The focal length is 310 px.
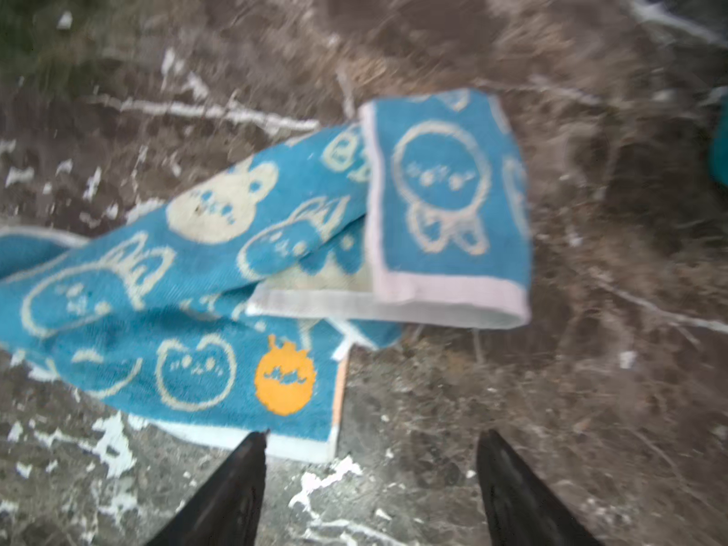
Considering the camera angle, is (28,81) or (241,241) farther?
(28,81)

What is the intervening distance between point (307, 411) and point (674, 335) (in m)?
0.235

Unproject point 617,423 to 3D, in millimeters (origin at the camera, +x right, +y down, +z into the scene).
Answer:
(158, 87, 187)

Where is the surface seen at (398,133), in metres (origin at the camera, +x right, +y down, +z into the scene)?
(0.016, -0.061, 0.144)

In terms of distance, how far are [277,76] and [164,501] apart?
0.278 metres

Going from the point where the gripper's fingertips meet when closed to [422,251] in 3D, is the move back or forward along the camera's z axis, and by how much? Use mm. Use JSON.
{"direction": "forward", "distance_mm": 31}

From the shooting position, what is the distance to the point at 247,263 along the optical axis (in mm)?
168

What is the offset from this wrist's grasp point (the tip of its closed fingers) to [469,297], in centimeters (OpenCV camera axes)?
(4.2, -4.1, 3.0)

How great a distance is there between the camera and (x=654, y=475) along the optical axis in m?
0.184

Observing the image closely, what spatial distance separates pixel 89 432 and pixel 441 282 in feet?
0.824

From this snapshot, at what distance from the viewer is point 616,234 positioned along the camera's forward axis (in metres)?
0.193

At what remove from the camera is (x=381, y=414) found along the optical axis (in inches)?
7.76

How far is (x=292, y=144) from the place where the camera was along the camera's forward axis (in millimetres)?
195

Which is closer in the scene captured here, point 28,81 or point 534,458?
point 534,458

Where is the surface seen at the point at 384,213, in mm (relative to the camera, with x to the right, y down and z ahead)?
(9, -23, 126)

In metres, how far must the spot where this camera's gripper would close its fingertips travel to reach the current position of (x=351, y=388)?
0.108

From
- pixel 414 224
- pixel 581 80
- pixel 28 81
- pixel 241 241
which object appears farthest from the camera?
pixel 28 81

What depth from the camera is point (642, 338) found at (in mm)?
189

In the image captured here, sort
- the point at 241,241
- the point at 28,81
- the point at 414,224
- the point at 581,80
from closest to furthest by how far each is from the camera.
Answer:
1. the point at 414,224
2. the point at 241,241
3. the point at 581,80
4. the point at 28,81

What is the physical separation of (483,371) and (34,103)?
35.8 cm

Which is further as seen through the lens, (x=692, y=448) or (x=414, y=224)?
(x=692, y=448)

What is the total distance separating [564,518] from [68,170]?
31.7 cm

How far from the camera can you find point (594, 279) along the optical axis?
0.631 ft

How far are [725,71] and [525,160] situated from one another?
0.139 meters

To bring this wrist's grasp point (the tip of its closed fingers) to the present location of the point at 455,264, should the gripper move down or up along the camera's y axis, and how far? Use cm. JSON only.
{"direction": "up", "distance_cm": 5.4}

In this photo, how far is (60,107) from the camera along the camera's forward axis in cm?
22.3

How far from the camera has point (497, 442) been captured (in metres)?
0.085
